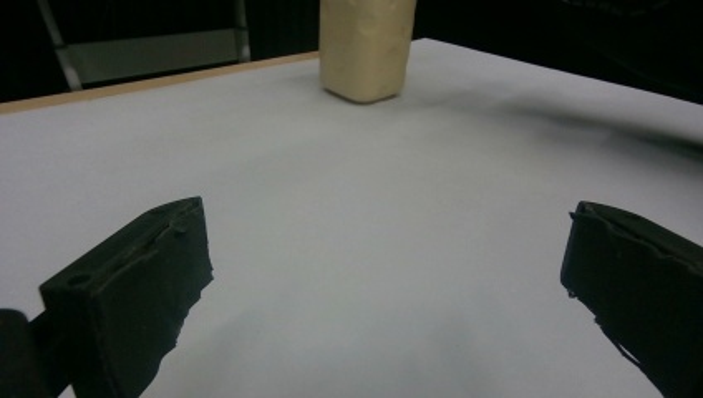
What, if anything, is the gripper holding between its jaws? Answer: The gripper isn't holding anything between its jaws.
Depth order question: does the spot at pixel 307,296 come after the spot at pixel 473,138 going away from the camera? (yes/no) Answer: no
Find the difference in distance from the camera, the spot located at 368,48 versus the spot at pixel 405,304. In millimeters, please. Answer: 184 mm
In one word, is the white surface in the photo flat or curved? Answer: Flat
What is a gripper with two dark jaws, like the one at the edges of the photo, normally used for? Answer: It is normally used for grasping and holding objects.
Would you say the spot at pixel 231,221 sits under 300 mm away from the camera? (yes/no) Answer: yes
